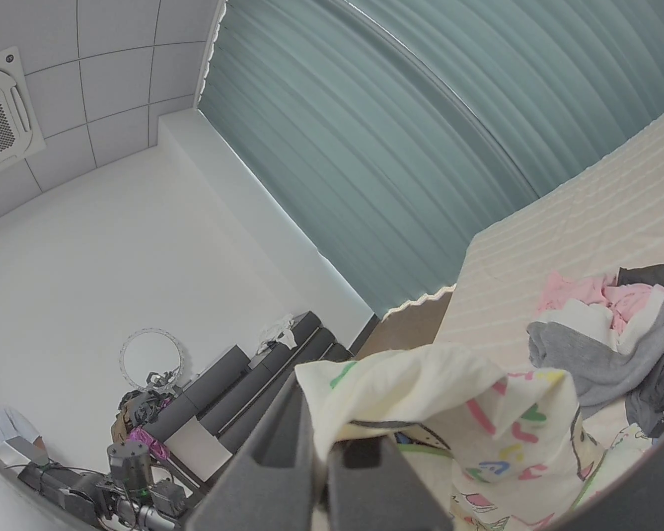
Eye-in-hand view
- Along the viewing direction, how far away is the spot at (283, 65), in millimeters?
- 1483 mm
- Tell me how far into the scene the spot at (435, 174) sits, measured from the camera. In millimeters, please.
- 1430 mm
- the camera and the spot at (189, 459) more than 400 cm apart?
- no
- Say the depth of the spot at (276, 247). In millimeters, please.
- 2146 mm
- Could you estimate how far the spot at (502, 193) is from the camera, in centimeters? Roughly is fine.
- 127 cm
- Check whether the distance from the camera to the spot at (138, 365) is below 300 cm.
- yes
